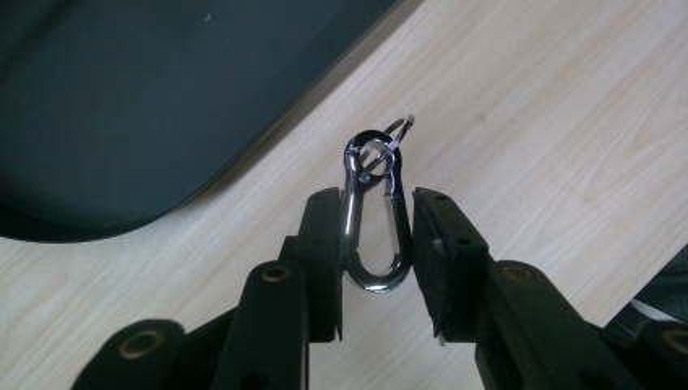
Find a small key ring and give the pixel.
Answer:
(398, 132)

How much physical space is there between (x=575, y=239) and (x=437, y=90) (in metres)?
0.12

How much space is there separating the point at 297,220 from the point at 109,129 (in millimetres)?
101

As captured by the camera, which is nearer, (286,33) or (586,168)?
(286,33)

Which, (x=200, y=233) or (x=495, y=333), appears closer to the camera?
(x=495, y=333)

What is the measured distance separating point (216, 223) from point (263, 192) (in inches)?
1.12

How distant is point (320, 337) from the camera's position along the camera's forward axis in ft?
0.26

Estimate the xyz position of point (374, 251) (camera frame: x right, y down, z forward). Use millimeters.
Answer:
(16, 30, 193)

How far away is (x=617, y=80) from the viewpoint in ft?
0.66

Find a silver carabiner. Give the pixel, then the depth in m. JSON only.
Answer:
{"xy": [374, 221], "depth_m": 0.191}

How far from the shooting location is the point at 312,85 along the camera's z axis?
0.584 feet

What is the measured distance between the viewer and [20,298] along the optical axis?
0.17 metres

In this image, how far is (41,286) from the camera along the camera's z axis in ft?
0.56

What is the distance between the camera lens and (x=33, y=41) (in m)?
0.16

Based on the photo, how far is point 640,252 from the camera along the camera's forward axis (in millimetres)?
216

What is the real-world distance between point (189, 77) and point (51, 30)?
63 millimetres

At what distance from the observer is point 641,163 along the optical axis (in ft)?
0.69

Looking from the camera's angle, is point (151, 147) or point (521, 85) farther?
point (521, 85)

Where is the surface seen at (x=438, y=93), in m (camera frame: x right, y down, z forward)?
(0.051, -0.054, 0.188)
